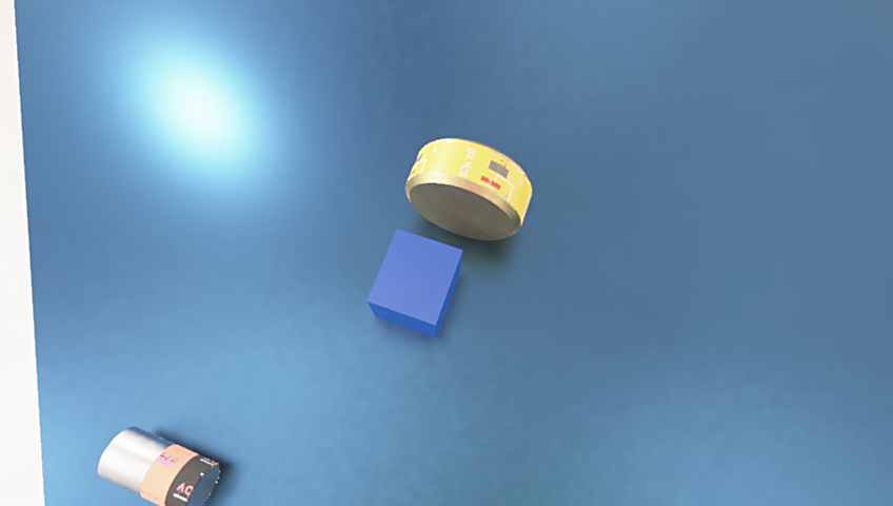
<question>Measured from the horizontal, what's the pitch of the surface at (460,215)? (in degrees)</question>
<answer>90</answer>
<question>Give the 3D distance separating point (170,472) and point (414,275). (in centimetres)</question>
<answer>18.9</answer>
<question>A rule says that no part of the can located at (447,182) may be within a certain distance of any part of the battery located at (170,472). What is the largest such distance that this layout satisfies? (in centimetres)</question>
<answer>21.3</answer>
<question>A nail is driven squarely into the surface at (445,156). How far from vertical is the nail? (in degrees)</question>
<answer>24</answer>
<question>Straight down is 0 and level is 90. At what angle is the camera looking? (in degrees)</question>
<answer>20</answer>
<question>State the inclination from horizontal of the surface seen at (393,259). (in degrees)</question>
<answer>0</answer>
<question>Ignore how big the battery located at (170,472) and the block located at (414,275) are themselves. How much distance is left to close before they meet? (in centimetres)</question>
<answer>13.6</answer>
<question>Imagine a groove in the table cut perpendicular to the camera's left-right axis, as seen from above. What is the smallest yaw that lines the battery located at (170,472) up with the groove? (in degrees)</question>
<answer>70</answer>
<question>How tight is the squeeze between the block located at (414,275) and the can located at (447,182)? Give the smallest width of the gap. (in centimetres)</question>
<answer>2.6</answer>
